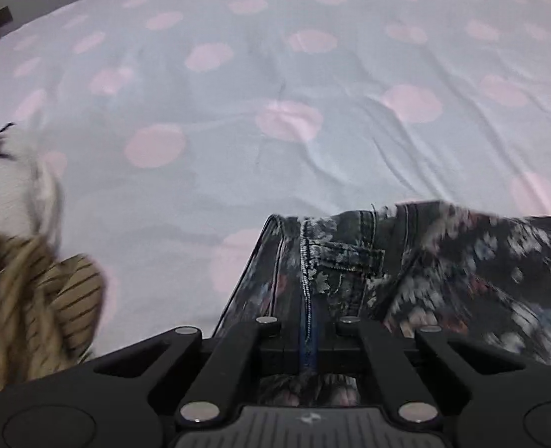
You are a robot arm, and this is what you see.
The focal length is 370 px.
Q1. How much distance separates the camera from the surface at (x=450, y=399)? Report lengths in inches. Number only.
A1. 2.6

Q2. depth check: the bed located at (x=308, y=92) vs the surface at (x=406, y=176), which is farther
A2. bed located at (x=308, y=92)

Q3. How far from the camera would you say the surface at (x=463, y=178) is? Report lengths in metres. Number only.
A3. 0.337

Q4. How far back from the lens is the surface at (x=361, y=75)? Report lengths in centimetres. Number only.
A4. 43.7

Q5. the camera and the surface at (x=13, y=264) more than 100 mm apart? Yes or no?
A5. yes

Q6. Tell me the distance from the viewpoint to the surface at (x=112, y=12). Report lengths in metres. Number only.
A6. 0.652

